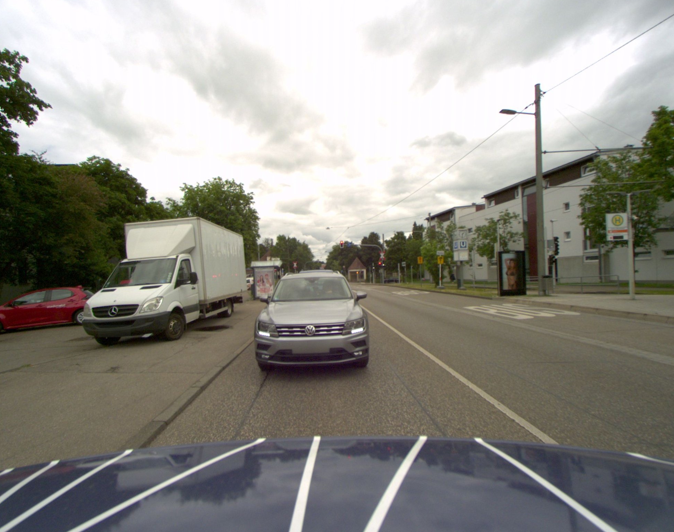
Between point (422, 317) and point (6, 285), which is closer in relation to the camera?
point (422, 317)

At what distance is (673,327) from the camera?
325 inches

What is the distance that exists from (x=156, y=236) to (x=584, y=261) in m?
33.8

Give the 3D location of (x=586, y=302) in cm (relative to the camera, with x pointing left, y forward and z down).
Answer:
(-990, 1319, 149)

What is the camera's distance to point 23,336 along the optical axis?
9.74m

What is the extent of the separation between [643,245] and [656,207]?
282cm

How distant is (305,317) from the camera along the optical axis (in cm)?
481

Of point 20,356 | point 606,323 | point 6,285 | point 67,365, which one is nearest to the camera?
point 67,365

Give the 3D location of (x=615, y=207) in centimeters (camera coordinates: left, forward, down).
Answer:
(-1835, 2232, -381)

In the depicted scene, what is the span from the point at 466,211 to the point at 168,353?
4807 centimetres

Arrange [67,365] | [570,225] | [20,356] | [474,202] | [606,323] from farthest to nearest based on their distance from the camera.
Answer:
[474,202]
[570,225]
[606,323]
[20,356]
[67,365]

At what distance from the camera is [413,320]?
11315 mm

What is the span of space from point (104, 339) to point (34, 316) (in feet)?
21.1

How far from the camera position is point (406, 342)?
7.64 metres

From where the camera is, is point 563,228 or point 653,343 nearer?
point 653,343

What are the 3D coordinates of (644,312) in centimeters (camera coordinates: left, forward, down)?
(-921, 1002, 143)

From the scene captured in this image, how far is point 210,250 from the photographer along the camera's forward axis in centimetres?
996

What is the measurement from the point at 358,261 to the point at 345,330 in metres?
75.4

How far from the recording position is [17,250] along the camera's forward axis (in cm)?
1434

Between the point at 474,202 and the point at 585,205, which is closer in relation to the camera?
the point at 585,205

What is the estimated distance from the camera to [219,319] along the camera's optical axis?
11602 millimetres

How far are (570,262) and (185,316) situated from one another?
33.9 meters

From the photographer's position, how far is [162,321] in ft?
22.9
